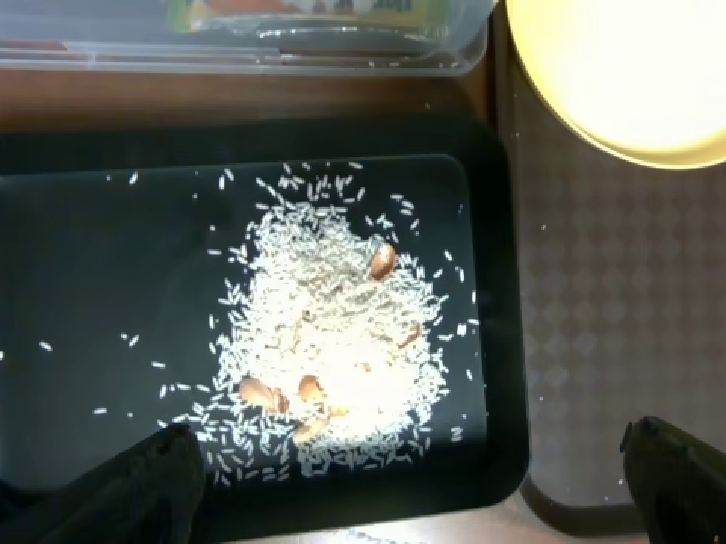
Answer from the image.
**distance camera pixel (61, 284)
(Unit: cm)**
about 25.7cm

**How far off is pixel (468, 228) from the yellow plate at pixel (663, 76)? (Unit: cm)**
about 14.7cm

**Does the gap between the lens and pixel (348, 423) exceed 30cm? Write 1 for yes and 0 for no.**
0

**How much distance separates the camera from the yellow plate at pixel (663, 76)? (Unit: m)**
about 0.267m

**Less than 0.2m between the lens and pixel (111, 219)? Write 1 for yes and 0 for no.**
0

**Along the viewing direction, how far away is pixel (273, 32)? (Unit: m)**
about 0.243m

